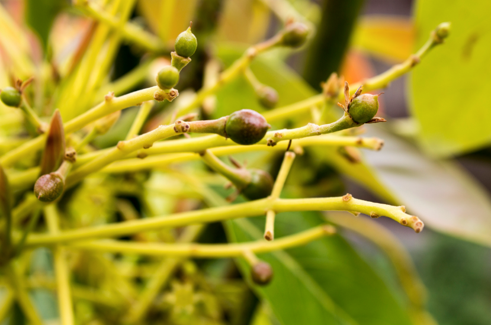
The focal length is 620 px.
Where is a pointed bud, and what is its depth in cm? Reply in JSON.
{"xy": [53, 145], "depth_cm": 13.6}
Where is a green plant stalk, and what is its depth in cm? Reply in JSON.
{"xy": [224, 214], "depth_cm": 14.6}
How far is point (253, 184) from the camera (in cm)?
14.0
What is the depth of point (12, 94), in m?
0.13
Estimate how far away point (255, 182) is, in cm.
14.0
